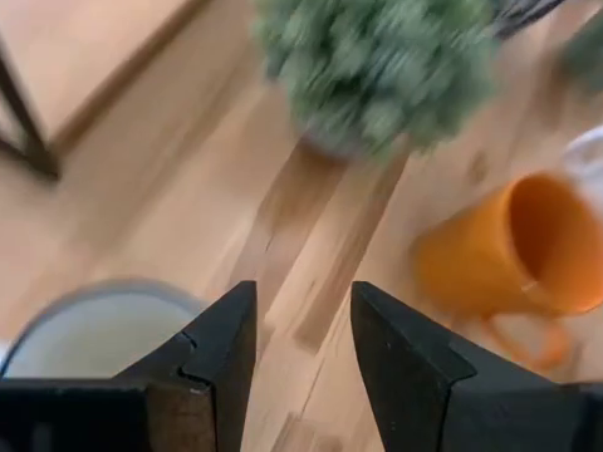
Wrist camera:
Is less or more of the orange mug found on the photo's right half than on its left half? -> more
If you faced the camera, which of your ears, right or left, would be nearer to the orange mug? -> left
